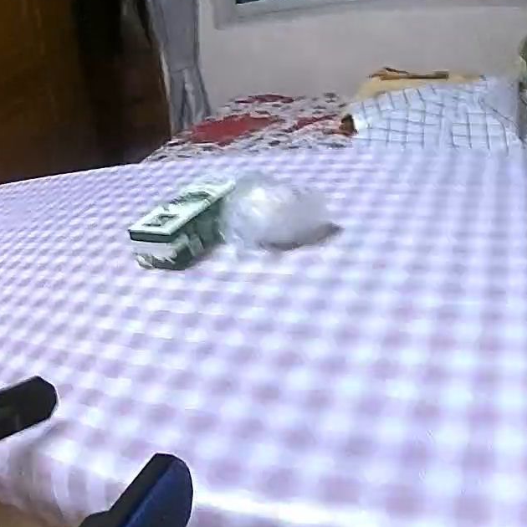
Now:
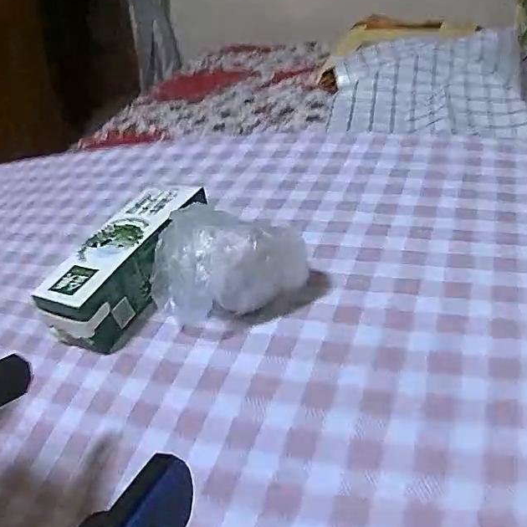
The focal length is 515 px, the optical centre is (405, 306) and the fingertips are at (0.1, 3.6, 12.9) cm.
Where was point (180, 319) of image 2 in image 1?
[236, 250]
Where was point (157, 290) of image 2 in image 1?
[223, 229]
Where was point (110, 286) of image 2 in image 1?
[187, 227]
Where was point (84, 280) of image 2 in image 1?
[166, 221]
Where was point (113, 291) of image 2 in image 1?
[189, 230]
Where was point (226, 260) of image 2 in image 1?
[274, 205]
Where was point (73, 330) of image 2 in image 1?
[156, 253]
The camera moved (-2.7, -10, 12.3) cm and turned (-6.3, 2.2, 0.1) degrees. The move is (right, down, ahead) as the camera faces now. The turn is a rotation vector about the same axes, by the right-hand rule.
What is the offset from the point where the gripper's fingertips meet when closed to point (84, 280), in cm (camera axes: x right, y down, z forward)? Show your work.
Match in image 1: (166, 221)
Lens distortion: too large to triangulate
Estimated depth: about 25.5 cm
Right of the camera: about -18.5 cm
Down from the camera: about -1.5 cm
From the fingertips = (right, down, depth) - fingertips = (-18.5, -1.5, 25.5) - (0.1, 3.6, 12.9) = (-18.6, -5.1, 12.6) cm
Is that point where the fingertips would close? no
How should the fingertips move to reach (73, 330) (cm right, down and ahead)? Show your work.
Match in image 1: (156, 253)
Lens distortion: too large to triangulate
Estimated depth: about 25.2 cm
Right of the camera: about -19.2 cm
Down from the camera: about 1.4 cm
From the fingertips = (right, down, depth) - fingertips = (-19.2, 1.4, 25.2) - (0.1, 3.6, 12.9) = (-19.3, -2.2, 12.3) cm
Is that point where the fingertips would close? no
